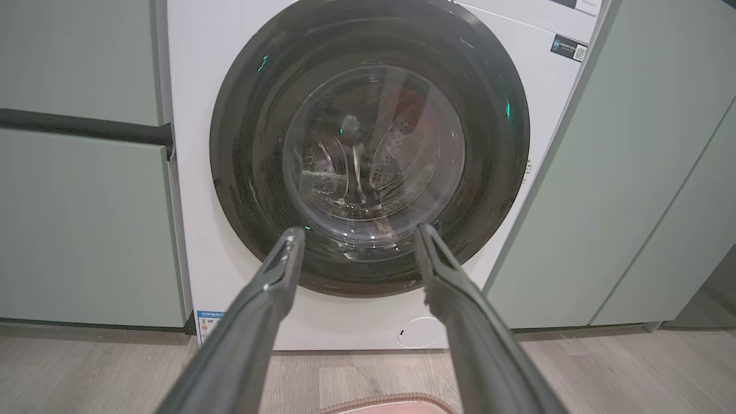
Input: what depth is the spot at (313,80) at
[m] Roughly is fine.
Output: Roughly 0.38 m.
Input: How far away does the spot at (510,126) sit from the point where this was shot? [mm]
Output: I'd estimate 425 mm.
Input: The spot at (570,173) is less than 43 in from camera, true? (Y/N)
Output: Y.
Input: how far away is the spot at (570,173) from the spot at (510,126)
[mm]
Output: The distance is about 235 mm.
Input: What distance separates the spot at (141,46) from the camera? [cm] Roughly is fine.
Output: The depth is 34 cm.
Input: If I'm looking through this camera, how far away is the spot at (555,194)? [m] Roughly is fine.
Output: Depth: 0.57 m.
